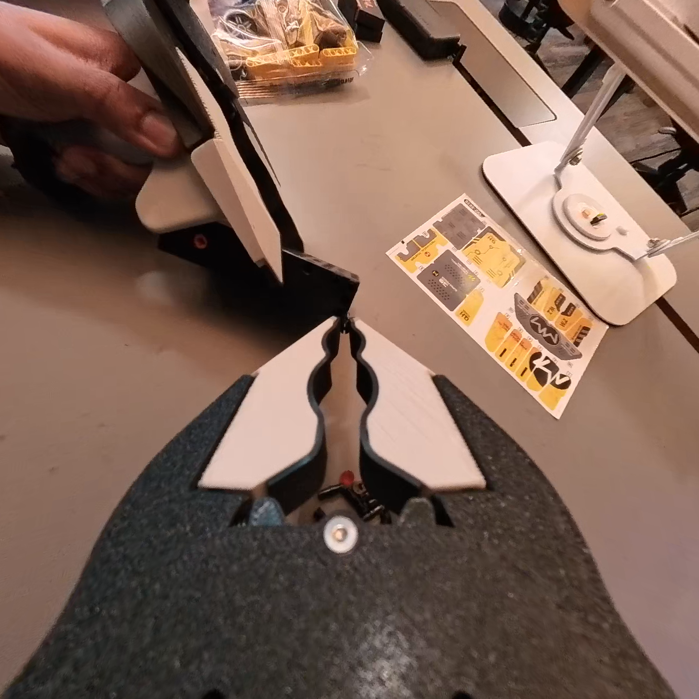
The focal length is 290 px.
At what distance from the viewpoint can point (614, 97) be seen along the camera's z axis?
1.37 metres

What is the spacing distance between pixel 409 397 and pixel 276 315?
14.0 centimetres

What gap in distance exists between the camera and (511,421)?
8.72 inches

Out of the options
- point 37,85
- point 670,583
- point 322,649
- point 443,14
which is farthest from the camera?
point 443,14

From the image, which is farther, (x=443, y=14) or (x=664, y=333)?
(x=443, y=14)

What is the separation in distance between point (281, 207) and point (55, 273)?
0.467 feet

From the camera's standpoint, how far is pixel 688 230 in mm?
386

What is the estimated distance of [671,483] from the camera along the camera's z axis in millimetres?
238

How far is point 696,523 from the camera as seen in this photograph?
23.0 cm

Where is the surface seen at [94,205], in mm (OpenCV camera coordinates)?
(-172, -97, 198)

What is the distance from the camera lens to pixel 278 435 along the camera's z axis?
2.98 inches

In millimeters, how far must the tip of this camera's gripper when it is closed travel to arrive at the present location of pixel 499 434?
93

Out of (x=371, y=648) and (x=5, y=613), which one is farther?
(x=5, y=613)

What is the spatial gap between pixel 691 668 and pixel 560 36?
12.023 ft

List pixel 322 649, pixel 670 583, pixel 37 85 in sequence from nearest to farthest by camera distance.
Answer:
pixel 322 649
pixel 37 85
pixel 670 583

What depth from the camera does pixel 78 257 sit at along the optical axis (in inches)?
7.24

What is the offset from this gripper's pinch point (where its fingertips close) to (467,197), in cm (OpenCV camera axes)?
(12.1, -14.2, 14.9)

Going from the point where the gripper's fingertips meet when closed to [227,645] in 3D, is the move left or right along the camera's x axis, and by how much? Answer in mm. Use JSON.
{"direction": "left", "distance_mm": 17}

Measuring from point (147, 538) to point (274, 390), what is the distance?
45 mm

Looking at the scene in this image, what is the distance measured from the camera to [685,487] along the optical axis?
0.24m

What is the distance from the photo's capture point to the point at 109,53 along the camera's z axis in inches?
5.49

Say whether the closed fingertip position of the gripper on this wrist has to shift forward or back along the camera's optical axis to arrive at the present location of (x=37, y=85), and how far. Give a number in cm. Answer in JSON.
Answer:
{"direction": "back", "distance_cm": 2.8}

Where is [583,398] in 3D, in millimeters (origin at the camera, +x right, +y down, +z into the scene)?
(196, 41, 246)

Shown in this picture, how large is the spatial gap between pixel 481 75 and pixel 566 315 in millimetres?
360

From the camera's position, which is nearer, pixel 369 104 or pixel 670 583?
pixel 670 583

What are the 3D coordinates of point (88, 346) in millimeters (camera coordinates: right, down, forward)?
(-150, -2, 169)

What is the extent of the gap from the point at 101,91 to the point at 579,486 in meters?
0.36
